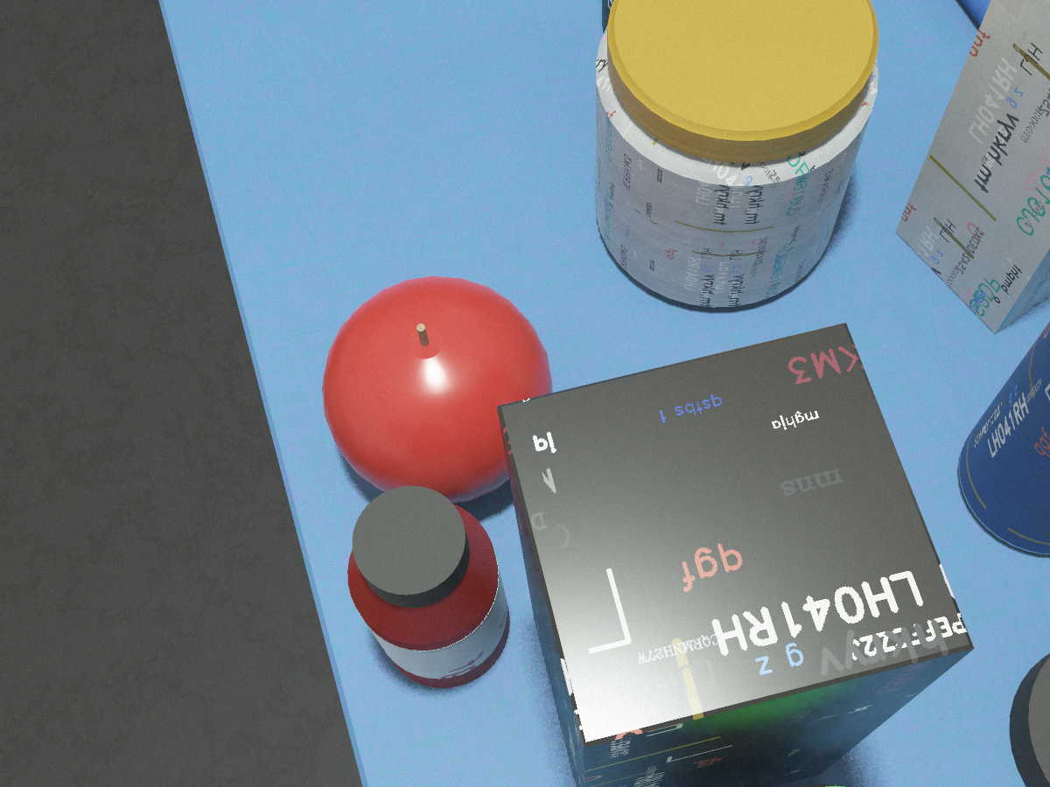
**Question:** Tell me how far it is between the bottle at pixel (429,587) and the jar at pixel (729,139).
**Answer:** 0.155 m

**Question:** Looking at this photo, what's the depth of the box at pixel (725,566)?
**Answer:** 0.238 m

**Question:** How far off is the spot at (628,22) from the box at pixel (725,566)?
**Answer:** 0.204 m

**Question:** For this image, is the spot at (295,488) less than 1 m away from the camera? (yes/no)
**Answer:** yes

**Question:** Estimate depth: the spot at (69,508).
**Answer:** 1.344 m

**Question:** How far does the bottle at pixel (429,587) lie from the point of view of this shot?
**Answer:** 0.324 m

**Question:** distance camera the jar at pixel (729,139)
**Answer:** 0.363 m

